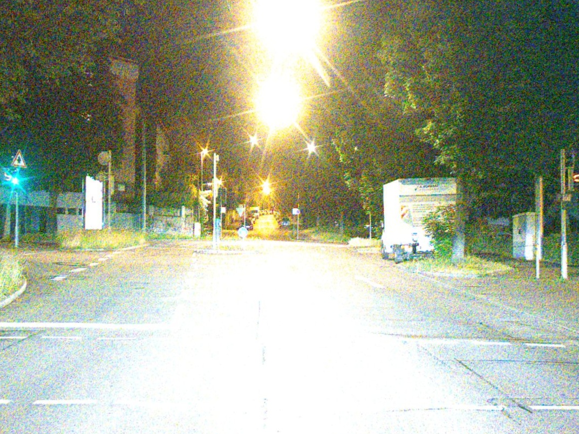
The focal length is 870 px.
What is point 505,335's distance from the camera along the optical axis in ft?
41.1

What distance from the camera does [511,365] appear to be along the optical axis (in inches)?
374

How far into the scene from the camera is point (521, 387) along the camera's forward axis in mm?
8195

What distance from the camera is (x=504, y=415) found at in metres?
7.02

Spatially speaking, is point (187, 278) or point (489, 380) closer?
point (489, 380)

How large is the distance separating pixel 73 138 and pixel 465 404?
142ft

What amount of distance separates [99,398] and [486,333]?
660cm

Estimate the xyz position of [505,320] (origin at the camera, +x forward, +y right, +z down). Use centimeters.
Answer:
(1442, 357, 164)

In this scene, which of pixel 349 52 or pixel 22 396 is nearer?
pixel 22 396

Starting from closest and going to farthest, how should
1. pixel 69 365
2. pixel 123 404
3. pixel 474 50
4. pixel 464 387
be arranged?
pixel 123 404 → pixel 464 387 → pixel 69 365 → pixel 474 50

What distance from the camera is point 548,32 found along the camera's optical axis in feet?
80.1

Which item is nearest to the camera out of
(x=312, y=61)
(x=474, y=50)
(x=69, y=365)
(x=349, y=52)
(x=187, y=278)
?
(x=69, y=365)

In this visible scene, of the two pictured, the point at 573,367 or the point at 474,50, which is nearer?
the point at 573,367

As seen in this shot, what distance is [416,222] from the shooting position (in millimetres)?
31639

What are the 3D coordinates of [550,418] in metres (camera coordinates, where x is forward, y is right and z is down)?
(6.96, 2.08, 1.53)

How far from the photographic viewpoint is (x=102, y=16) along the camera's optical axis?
19947 mm

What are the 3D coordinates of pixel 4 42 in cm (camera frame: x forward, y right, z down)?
(2042, -668, -390)

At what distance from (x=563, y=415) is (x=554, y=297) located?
1123 centimetres

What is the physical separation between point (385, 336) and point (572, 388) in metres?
3.76

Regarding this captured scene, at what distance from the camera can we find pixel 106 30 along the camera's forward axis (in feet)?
72.8

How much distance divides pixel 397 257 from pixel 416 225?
7.29 feet

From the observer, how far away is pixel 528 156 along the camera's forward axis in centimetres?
2677

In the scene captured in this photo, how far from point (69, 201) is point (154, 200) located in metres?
8.82
